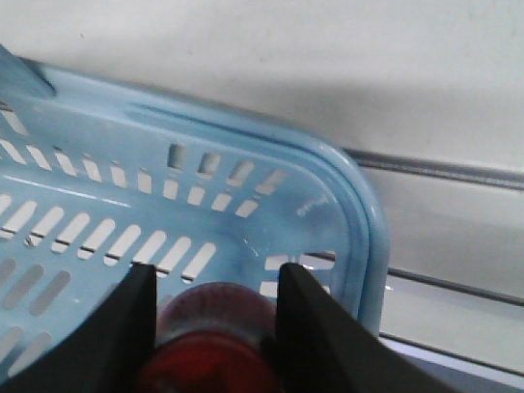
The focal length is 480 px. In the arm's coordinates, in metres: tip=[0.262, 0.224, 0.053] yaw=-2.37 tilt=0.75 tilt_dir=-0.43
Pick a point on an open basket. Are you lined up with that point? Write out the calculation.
Open basket: at (333, 190)
Going straight down, the gripper lands at: (216, 297)
Gap right in the image ≈ 0.028 m
Gap up in the image ≈ 0.040 m
Image right, in the arm's axes = (cos(yaw), sin(yaw)) = (cos(-2.37), sin(-2.37)) = (-0.717, -0.697)
Image up, in the arm's axes = (-sin(yaw), cos(yaw)) = (0.697, -0.717)
Move = gap right × image right + gap up × image up = 0.028 × (-0.717, -0.697) + 0.040 × (0.697, -0.717) = (0.008, -0.048) m
Target = tip + move = (0.262, 0.224) + (0.008, -0.048) = (0.270, 0.176) m
Length of the move = √(0.008² + (-0.048)²) = 0.049 m
Lined up (within 0.02 m)? 0.049 ≥ 0.02, so no
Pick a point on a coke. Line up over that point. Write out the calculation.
Coke: at (211, 363)
Going straight down, the gripper lands at: (216, 297)
Gap right in the image ≈ 0.008 m
Gap up in the image ≈ -0.015 m
Image right, in the arm's axes = (cos(yaw), sin(yaw)) = (cos(-2.37), sin(-2.37)) = (-0.717, -0.697)
Image up, in the arm's axes = (-sin(yaw), cos(yaw)) = (0.697, -0.717)
Move = gap right × image right + gap up × image up = 0.008 × (-0.717, -0.697) + (-0.015) × (0.697, -0.717) = (-0.016, 0.005) m
Target = tip + move = (0.262, 0.224) + (-0.016, 0.005) = (0.246, 0.229) m
Length of the move = √((-0.016)² + 0.005²) = 0.017 m
Lined up before moving (within 0.02 m)? 0.017 < 0.02, so yes
